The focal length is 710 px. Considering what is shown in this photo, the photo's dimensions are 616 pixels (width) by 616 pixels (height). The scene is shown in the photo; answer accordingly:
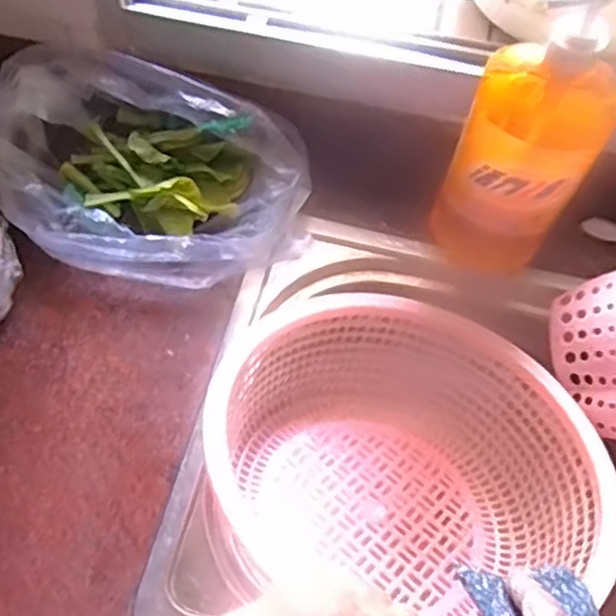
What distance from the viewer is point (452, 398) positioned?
675 millimetres

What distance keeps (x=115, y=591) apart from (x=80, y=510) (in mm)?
72

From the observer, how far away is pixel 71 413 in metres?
0.599

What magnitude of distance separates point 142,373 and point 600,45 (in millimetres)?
427

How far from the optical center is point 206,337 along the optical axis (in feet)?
2.100

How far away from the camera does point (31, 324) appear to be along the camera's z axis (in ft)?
2.083

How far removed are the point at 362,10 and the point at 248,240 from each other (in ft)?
0.846

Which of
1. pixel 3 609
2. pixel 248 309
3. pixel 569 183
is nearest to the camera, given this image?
pixel 3 609

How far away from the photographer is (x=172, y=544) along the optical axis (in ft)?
1.812

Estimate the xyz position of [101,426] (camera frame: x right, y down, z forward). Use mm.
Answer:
(-179, 103, 596)

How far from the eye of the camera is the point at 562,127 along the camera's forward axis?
0.556 meters

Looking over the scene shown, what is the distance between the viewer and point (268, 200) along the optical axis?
0.639m

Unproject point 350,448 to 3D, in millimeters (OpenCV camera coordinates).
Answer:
(38, 131, 660)

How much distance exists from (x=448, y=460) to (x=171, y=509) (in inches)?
10.65

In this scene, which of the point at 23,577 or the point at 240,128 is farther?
the point at 240,128

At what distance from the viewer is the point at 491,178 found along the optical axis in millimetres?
596

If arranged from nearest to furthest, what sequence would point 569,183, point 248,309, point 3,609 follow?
point 3,609 → point 569,183 → point 248,309

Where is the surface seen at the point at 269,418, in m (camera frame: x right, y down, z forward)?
(-0.037, 0.103, 0.653)

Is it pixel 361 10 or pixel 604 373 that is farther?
pixel 361 10

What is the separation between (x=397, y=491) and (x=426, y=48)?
15.99 inches

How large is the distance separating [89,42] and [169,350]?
297mm

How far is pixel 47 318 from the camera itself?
63.9cm

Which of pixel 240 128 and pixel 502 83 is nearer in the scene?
pixel 502 83
